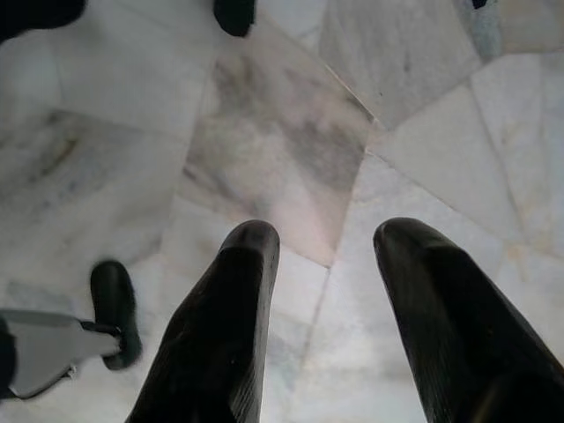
The camera sees the spot at 278,33 at a depth of 65.7 cm.
Seen from the camera, the spot at 382,85 lies at a depth of 67.4 cm.
The distance from the camera to the spot at 363,322 is 67.7 cm.
Looking through the camera, the spot at 333,273 is about 67.2 cm away.
